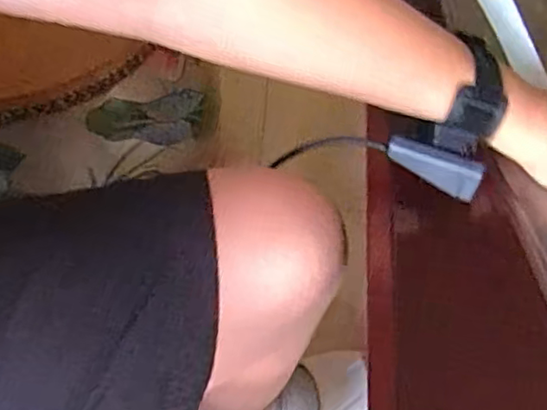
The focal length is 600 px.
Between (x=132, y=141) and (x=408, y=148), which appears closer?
(x=408, y=148)

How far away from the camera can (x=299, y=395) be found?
2.526 ft

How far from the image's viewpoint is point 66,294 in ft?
1.284

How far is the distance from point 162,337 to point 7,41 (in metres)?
0.386

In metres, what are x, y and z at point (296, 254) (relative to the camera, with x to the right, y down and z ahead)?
(0.017, 0.030, 0.385)

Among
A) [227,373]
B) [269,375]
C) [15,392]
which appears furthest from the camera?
[269,375]

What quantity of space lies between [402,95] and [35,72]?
0.435 m

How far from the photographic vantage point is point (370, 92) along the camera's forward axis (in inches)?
13.75

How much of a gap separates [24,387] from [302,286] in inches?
6.41

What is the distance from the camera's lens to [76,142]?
68.8 centimetres

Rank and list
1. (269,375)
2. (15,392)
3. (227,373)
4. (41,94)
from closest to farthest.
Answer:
(15,392)
(227,373)
(269,375)
(41,94)

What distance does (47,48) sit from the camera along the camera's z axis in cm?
63.8

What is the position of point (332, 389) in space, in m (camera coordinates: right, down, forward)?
(0.079, 0.227, 0.764)

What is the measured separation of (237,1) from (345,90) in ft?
0.283

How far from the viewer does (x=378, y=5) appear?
325 millimetres

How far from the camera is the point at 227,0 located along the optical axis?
29.6 cm

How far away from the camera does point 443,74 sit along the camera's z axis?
0.342m

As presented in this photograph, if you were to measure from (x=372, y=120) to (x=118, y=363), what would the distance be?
0.217 metres

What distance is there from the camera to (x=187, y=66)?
724mm

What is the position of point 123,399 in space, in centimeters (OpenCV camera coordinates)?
(-8.4, 11.4, 39.4)

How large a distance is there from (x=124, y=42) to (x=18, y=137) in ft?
0.468

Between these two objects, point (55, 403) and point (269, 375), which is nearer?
point (55, 403)
